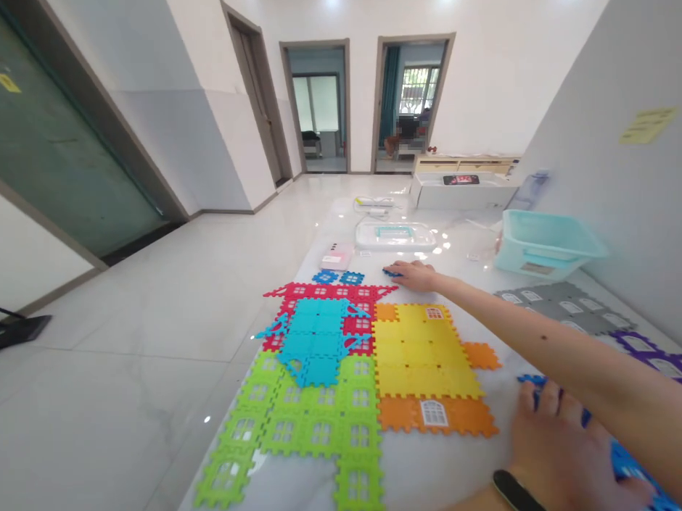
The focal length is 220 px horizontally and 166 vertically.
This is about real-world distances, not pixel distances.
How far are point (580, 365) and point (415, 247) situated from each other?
1.524ft

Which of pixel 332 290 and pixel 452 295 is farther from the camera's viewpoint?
pixel 332 290

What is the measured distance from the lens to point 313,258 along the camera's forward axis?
0.61 m

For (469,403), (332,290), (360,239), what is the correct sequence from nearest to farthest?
(469,403)
(332,290)
(360,239)

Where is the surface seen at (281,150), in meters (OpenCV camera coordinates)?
(-0.876, -2.062, 3.355)

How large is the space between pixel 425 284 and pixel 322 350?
23.9 centimetres

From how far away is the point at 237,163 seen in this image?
7.235 ft

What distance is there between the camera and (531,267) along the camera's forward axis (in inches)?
19.43

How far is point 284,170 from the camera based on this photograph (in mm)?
3458

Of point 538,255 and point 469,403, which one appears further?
point 538,255

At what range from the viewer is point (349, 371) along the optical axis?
13.70 inches

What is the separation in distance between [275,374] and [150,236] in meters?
3.09

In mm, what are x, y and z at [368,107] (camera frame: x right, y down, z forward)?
(390, -2747, 3111)

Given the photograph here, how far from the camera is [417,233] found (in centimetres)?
71.0

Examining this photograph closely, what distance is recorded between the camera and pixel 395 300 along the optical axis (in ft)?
1.54

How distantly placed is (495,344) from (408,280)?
7.90 inches

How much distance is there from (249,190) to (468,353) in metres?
2.67

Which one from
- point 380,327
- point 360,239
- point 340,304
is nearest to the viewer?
point 380,327

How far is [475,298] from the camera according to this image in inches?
13.57

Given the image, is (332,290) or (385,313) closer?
(385,313)

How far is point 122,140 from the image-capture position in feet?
5.83

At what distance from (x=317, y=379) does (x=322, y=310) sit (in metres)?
0.15

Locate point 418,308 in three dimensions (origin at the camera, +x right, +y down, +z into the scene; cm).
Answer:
(15.5, 14.0, 44.3)
